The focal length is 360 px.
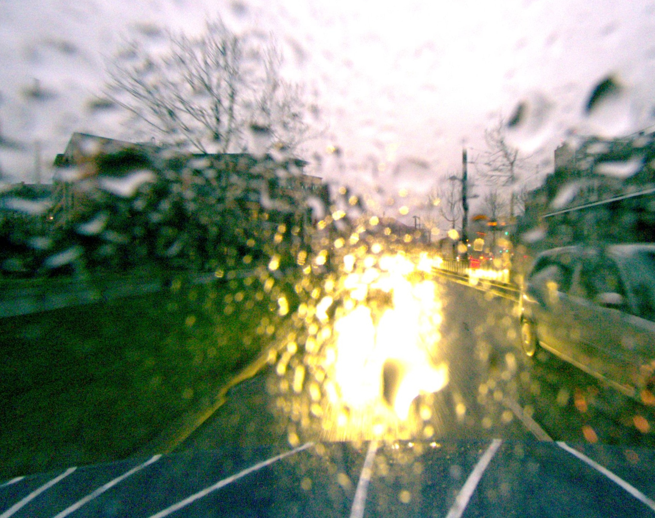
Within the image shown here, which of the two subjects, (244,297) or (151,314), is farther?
(244,297)

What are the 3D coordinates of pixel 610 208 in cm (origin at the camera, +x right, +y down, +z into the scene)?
(599, -106, 690)

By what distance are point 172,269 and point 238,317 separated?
2089cm

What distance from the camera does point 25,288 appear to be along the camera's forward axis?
1556cm

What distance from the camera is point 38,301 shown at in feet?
39.7

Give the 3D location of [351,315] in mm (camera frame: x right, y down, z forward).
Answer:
(888, 1878, 12030)

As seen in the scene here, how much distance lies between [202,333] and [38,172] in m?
19.3

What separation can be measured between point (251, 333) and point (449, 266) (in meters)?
20.4

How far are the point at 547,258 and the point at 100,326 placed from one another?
11583mm

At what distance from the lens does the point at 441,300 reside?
497 inches

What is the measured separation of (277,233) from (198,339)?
178ft

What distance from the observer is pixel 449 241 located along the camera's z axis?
28.8m

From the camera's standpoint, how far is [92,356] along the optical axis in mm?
6052

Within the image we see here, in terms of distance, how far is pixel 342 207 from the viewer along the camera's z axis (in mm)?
40696

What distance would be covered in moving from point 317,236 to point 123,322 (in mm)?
12521

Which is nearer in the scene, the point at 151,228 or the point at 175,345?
the point at 175,345

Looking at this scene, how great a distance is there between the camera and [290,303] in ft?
38.8

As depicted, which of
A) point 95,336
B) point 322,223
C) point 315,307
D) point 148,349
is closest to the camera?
point 148,349

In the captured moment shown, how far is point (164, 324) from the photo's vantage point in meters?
8.55

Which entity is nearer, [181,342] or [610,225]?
[181,342]

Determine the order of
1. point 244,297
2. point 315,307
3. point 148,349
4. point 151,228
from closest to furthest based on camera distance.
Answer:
point 148,349, point 315,307, point 244,297, point 151,228

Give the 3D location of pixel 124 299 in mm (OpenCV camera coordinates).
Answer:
(-6411, 1310, 12734)

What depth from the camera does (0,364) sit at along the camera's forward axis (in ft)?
18.5
